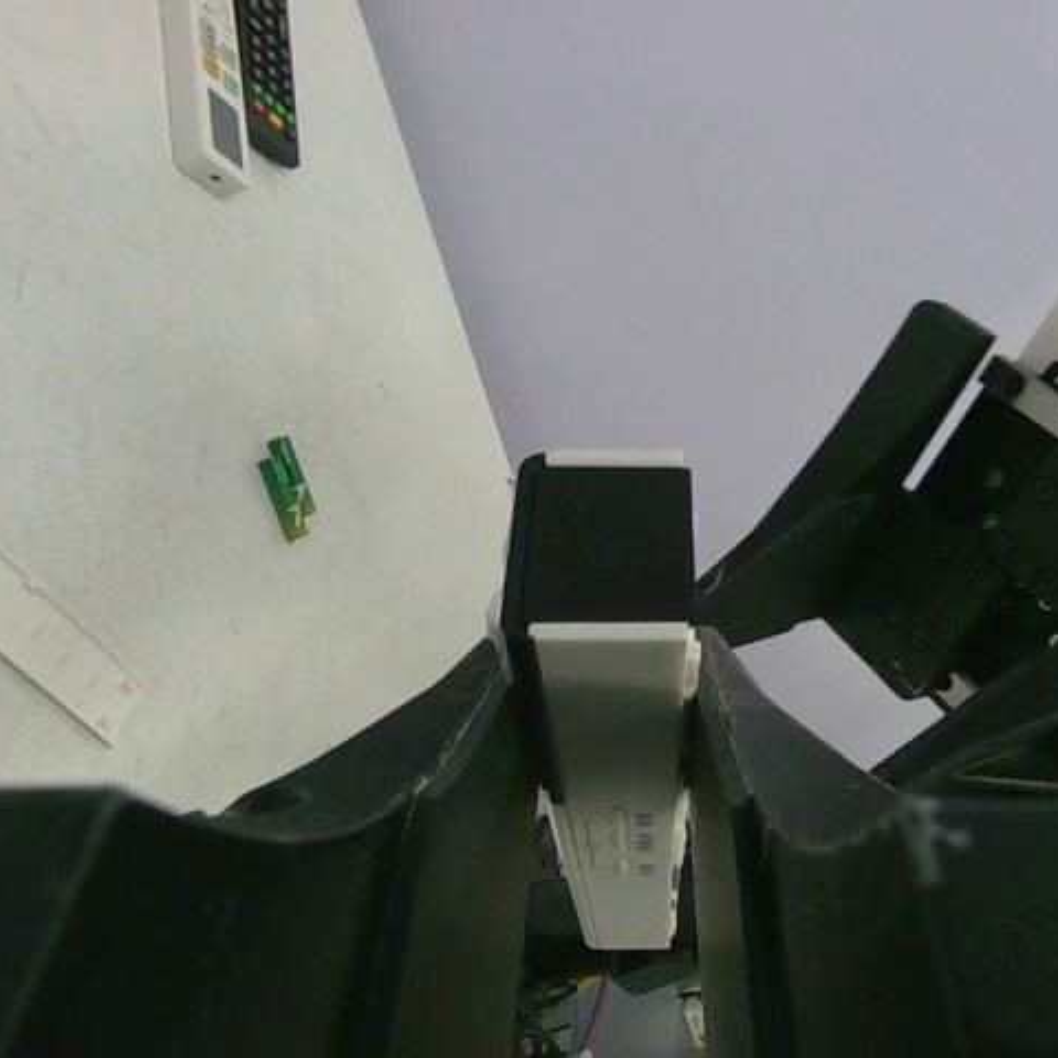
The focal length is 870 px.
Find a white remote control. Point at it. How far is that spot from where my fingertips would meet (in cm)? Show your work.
Where the fingertips would meet: pixel (614, 639), depth: about 14.9 cm
White remote control: pixel (203, 109), depth: about 43.3 cm
Forward = object depth - fingertip depth = 43.3 - 14.9 = 28.4 cm
Right of the fingertips: about -21.7 cm
Down from the fingertips: about -23.4 cm
Total distance = sqrt(forward^2 + right^2 + down^2) = sqrt(28.4^2 + (-21.7)^2 + (-23.4)^2) = 42.7 cm
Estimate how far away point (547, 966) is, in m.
0.542
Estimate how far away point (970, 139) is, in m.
0.680
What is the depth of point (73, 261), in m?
0.353
